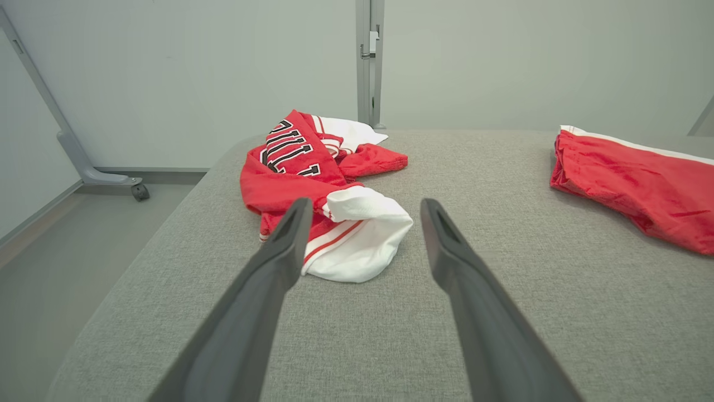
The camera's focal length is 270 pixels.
**How far does the shorts @ (641,184) lie from the point of view of this shot?**
In camera coordinates, the shorts @ (641,184) has a depth of 26.0 centimeters.

**How far from the camera would you say the point at (182,258) is?**
Along the camera's viewing axis, the point at (182,258) is 25.9 centimeters out.

**Looking at this photo, what's the depth of the jersey @ (312,168)?**
The jersey @ (312,168) is at a depth of 30.6 centimeters.

